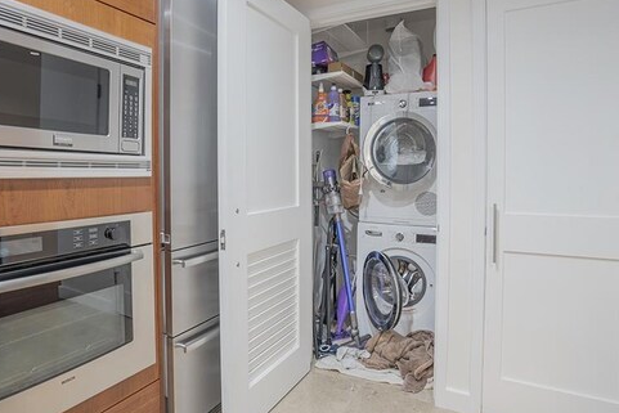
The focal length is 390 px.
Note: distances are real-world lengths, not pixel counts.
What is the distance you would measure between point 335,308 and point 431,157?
130 centimetres

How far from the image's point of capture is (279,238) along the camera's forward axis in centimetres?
203

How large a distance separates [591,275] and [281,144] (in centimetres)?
156

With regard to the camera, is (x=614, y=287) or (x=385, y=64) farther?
(x=385, y=64)

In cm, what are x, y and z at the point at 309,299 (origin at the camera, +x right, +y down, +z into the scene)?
(-1, 56, 241)

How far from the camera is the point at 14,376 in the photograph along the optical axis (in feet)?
3.49

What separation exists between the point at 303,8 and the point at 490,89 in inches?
46.0

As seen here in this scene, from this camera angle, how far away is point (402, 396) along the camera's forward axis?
2243mm

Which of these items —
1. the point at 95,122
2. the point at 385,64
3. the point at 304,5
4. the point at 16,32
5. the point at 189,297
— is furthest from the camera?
the point at 385,64

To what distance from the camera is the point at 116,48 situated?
4.14ft

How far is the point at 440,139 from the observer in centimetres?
204

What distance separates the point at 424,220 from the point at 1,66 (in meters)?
2.36

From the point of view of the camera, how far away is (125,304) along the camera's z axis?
1362 mm

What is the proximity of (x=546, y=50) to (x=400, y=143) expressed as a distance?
103 centimetres

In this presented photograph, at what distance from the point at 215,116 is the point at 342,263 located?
1.49m

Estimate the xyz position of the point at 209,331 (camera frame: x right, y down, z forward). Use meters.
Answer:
(-0.48, 0.58, 1.86)

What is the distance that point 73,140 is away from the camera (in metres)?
1.15

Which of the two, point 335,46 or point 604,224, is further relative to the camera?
point 335,46

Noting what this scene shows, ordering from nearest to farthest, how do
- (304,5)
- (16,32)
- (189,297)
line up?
(16,32) → (189,297) → (304,5)

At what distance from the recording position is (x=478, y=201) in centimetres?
198

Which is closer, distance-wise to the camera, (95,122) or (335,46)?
(95,122)

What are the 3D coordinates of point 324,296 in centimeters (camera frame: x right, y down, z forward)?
(10, 64, 286)

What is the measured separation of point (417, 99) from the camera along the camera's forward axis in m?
2.60
